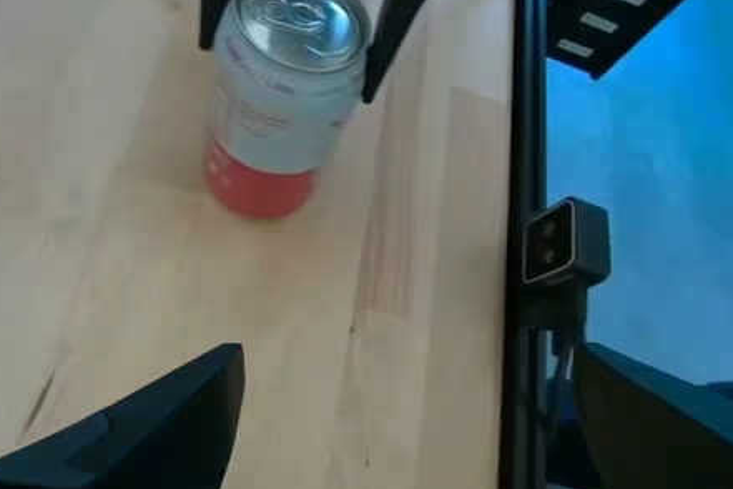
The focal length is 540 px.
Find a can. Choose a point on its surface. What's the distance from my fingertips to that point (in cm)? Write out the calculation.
Where the fingertips would meet: pixel (401, 366), depth ≈ 11.0 cm
Can: pixel (293, 25), depth ≈ 20.7 cm
Ahead = object depth − fingertip depth = 20.7 − 11.0 = 9.7 cm
Right of the fingertips ≈ -3.3 cm
Down from the fingertips ≈ -11.4 cm
Distance = √(ahead² + right² + down²) = √(9.7² + (-3.3)² + (-11.4)²) = 15.3 cm
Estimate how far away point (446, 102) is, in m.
0.38
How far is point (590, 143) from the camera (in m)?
1.62
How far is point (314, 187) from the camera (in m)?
0.32
